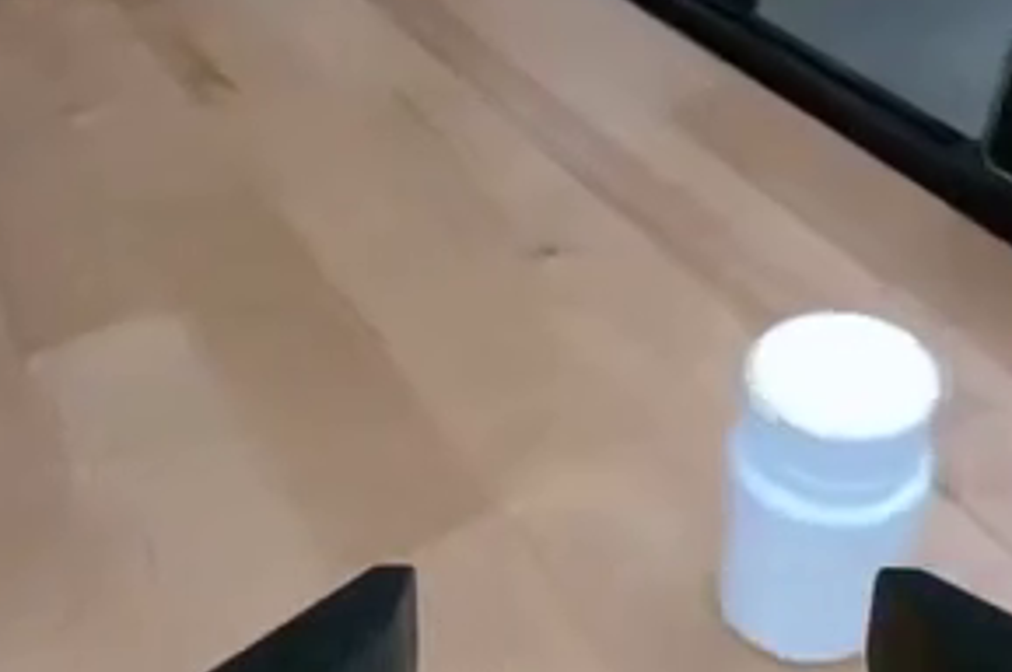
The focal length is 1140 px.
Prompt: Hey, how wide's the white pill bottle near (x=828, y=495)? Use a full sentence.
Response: Side to side, the width of the white pill bottle near (x=828, y=495) is about 1.5 inches.

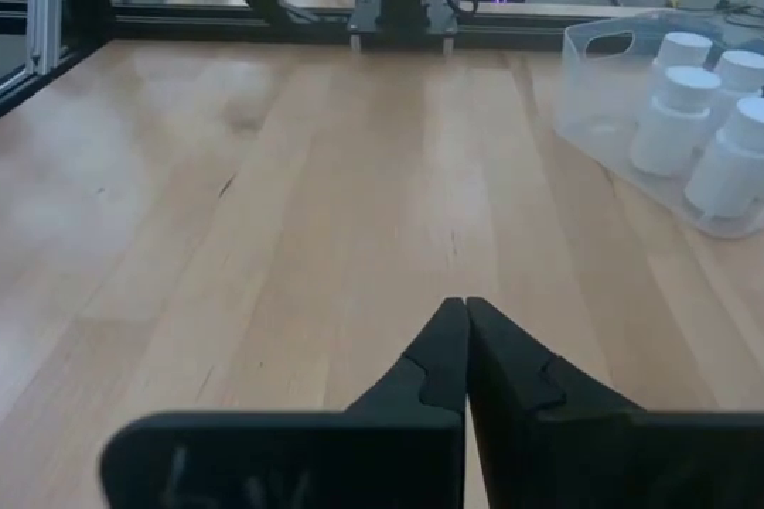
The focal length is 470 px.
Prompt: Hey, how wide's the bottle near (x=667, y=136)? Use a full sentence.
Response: Side to side, the width of the bottle near (x=667, y=136) is about 1.5 inches.

